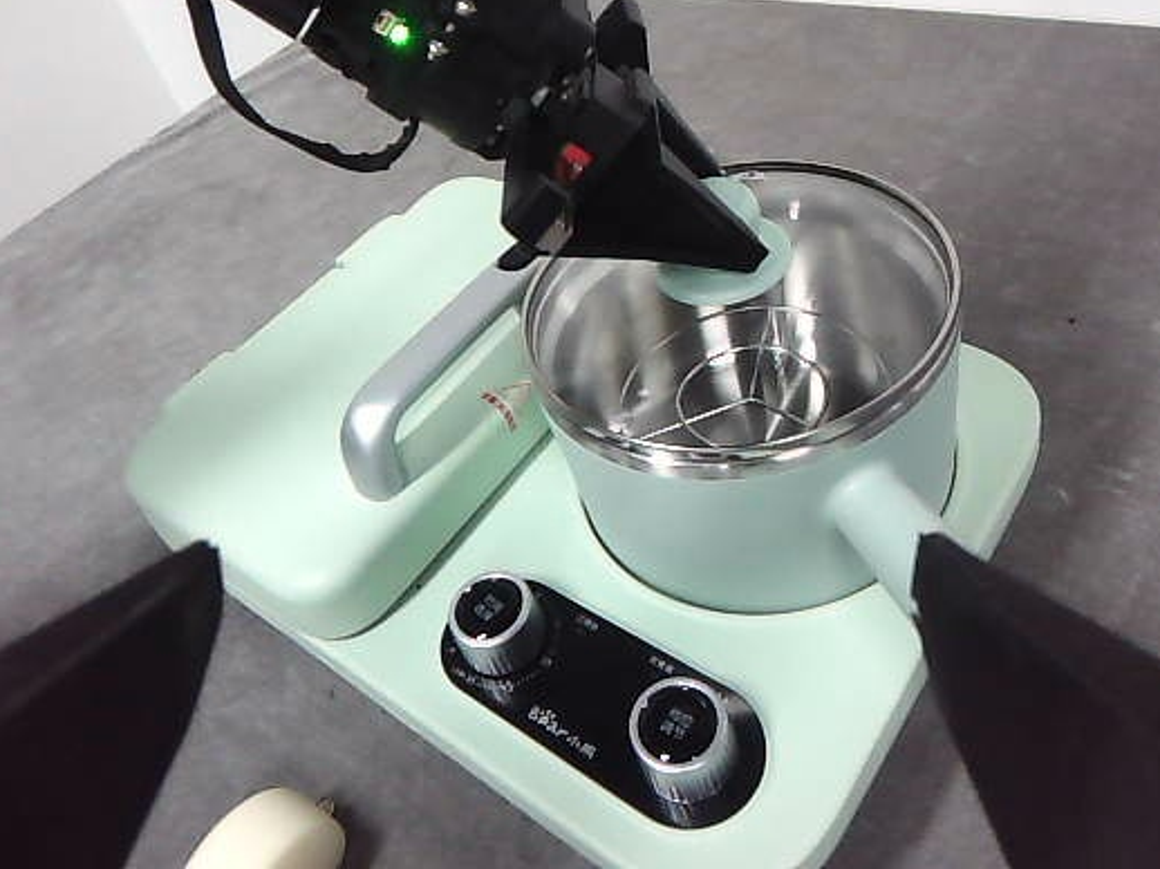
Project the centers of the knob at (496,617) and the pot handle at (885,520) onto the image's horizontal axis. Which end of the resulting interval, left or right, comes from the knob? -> left
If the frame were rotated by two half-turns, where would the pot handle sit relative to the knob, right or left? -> right
